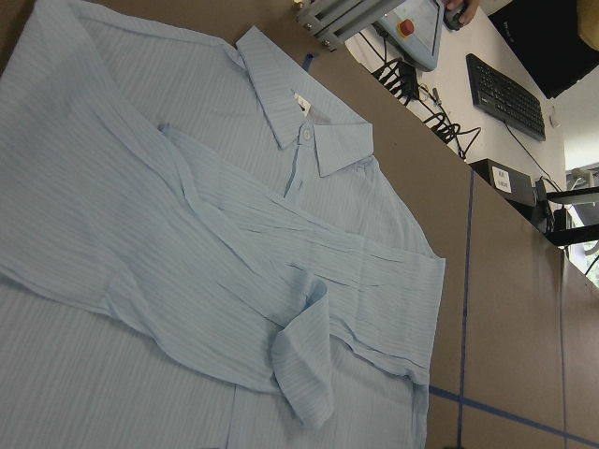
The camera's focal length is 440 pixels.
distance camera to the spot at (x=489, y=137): 111.9 cm
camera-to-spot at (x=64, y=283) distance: 31.2 cm
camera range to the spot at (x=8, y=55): 31.8 cm
